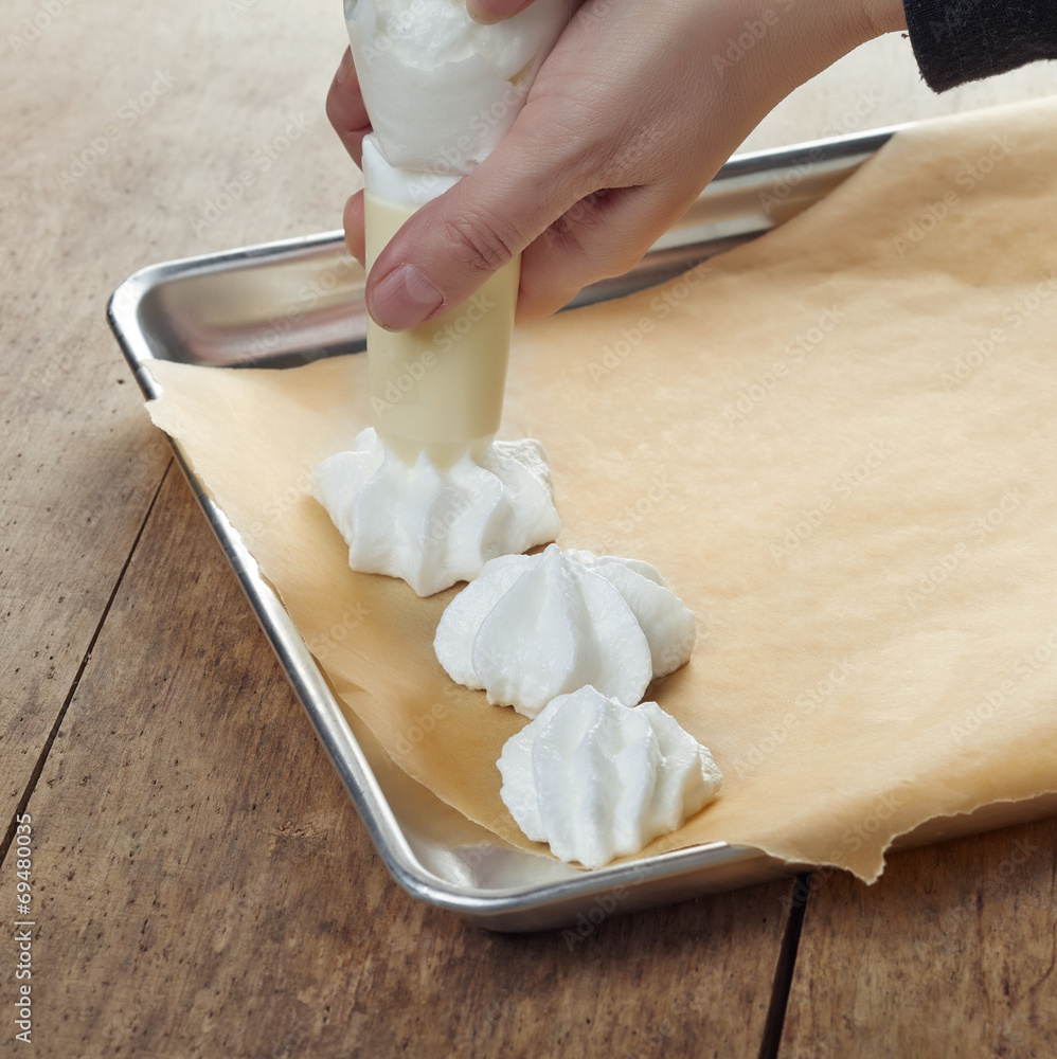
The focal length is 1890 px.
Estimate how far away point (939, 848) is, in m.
0.416
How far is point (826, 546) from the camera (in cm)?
49.9
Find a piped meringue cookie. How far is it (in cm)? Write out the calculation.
Location: (562, 629)
Endpoints: (435, 635), (694, 621)
Apparent size = √((694 - 435)² + (635 - 621)²) = 259 px
True size ≈ 6.2 cm
Depth = focal length · true size / apparent size = 1890 · 6.2 / 259 = 45.2 cm
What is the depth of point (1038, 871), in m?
0.412
